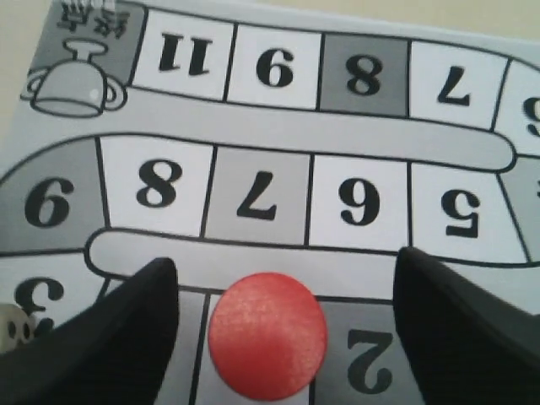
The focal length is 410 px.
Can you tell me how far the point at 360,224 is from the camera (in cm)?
18.9

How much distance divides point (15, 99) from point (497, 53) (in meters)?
0.248

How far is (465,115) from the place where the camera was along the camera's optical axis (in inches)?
8.43

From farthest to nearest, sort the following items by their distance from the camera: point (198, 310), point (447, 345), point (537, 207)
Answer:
1. point (537, 207)
2. point (198, 310)
3. point (447, 345)

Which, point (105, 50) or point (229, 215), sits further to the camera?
point (105, 50)

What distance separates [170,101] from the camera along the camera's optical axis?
20.3 cm

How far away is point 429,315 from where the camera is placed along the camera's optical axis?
0.097 metres

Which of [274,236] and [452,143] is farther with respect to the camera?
[452,143]

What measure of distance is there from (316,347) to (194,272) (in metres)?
0.075

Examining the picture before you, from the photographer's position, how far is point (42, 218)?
179mm

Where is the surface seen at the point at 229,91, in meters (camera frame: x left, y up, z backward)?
(0.020, 0.047, -0.208)

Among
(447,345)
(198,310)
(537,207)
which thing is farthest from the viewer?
(537,207)

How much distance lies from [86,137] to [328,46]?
0.130 meters

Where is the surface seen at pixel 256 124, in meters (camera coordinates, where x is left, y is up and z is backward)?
(0.006, 0.030, -0.203)

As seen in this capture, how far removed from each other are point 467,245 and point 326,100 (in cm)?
9.5

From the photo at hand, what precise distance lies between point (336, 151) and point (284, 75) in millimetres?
49

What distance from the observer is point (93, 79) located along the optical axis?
8.01 inches

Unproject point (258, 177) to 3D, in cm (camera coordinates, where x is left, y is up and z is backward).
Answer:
(0.5, 0.4, -19.3)

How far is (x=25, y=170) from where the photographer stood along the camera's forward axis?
0.609ft

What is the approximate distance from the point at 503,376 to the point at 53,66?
0.217 metres

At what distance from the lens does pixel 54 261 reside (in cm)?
17.3

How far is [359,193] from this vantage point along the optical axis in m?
0.194
